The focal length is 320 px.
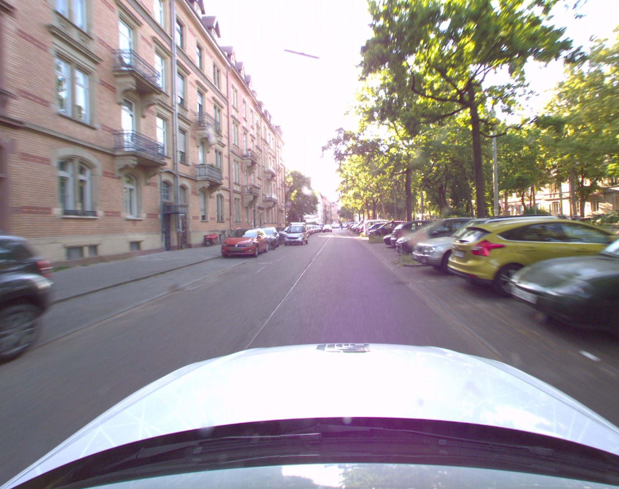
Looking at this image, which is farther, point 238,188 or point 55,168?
point 238,188

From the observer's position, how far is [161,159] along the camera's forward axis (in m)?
17.0

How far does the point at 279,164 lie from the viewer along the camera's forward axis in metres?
53.0

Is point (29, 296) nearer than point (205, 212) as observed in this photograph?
Yes

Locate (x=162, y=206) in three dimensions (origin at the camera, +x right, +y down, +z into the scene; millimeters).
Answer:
(-8014, -2159, 18668)

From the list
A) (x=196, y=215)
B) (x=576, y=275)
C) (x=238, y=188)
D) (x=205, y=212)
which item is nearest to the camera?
(x=576, y=275)

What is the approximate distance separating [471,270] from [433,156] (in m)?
14.1

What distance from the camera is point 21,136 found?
1083 cm

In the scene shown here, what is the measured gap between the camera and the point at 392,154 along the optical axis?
2088 cm

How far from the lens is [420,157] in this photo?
19.4 metres

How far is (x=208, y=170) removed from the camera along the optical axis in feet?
75.3

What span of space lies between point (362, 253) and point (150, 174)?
1147 centimetres

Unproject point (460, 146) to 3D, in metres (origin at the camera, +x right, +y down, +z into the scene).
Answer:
(9.52, -6.05, 19.08)

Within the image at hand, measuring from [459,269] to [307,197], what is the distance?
218ft

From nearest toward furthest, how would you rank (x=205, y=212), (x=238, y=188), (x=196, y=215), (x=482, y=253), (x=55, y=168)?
1. (x=482, y=253)
2. (x=55, y=168)
3. (x=196, y=215)
4. (x=205, y=212)
5. (x=238, y=188)

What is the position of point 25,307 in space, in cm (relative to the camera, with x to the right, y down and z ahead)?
(-367, 79, 467)

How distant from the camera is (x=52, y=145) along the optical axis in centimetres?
1181

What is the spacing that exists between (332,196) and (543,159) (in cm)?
3462

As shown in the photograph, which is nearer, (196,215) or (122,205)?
(122,205)

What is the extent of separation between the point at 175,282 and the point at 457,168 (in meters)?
31.1

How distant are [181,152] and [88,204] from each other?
8764 mm

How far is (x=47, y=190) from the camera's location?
38.5ft

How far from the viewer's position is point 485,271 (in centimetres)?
599
